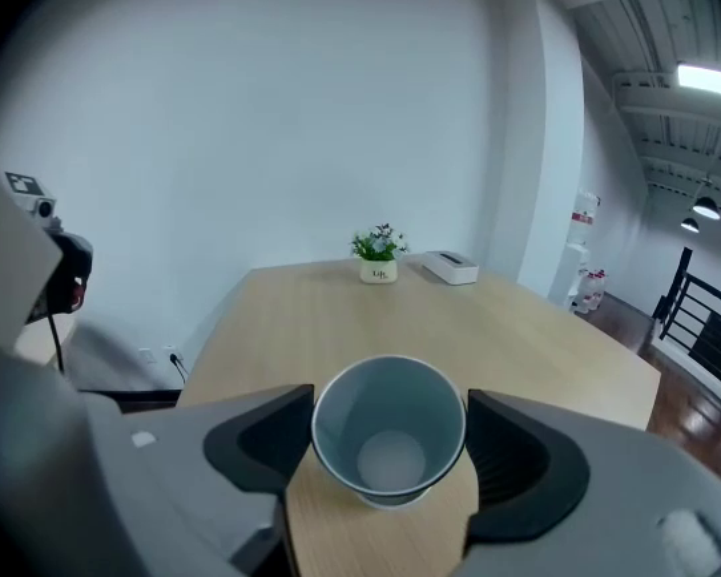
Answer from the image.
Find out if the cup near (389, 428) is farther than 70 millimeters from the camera yep
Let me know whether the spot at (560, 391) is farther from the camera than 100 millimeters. yep
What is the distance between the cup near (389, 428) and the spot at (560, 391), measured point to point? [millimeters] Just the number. 377
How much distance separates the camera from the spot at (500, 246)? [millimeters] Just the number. 987
